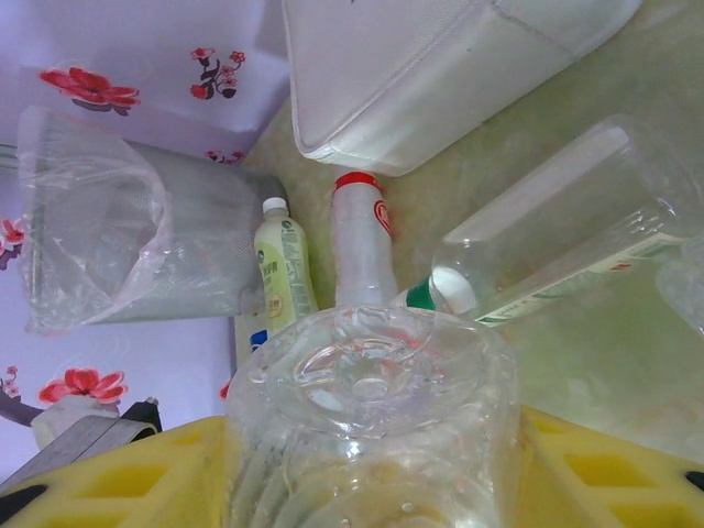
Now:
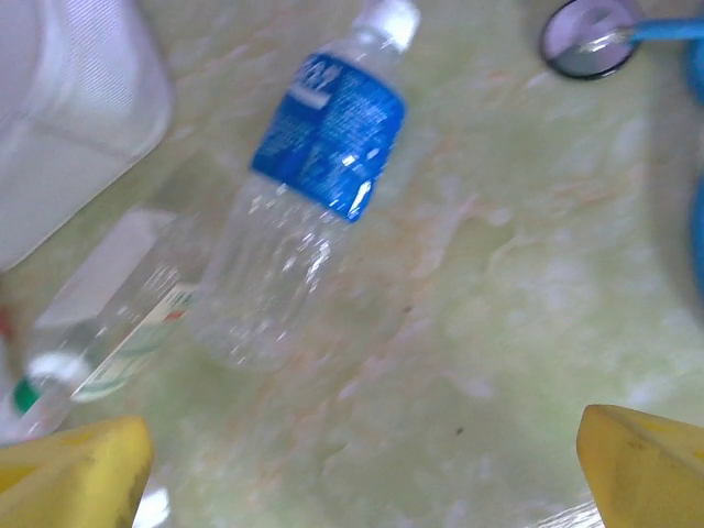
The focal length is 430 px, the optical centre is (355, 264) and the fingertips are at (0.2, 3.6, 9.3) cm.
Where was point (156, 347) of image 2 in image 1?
[569, 294]
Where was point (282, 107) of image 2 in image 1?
out of view
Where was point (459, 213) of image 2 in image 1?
out of view
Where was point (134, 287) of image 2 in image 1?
[596, 228]
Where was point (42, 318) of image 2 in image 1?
[457, 233]
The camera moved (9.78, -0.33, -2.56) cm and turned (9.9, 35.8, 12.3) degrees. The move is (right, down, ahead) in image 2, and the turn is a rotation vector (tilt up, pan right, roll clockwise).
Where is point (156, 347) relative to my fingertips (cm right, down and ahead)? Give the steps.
In image 1: (569, 294)
Lens distortion: small
With the camera's turn undone = (569, 294) rotated by (-9.9, -35.8, -12.3) degrees = (296, 350)
Disparity in x = 296 - 156 = 140 px
Pixels from centre = 296 - 355 = -59 px
Depth = (focal length × move right - pixels from centre × move ahead) / disparity = (430 × 9.78 - (-59) × (-2.56)) / 140 = (4205.4 - 151.04) / 140 = 4054.36 / 140 = 29.0 cm
Right of the camera = (x - centre x) × depth / focal length = (156 - 355) × 29.0 / 430 = -13.4 cm
Down from the camera = (y - centre y) × depth / focal length = (347 - 264) × 29.0 / 430 = 5.6 cm
From the fingertips = (right, down, depth) - fingertips = (-13.4, 5.6, 29.0) - (0.2, 3.6, 9.3) = (-13.6, 2.0, 19.7) cm
Between the fingers? no
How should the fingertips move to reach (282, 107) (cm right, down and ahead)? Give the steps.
In image 1: out of view, so can't triangulate
Estimated depth ≈ 22.2 cm
Right of the camera = (x - centre x) × depth / focal length = (282 - 355) × 22.2 / 430 = -3.8 cm
Down from the camera = (y - centre y) × depth / focal length = (107 - 264) × 22.2 / 430 = -8.1 cm
From the fingertips = (right, down, depth) - fingertips = (-3.8, -8.1, 22.2) - (0.2, 3.6, 9.3) = (-4.0, -11.7, 12.9) cm
Between the fingers? no
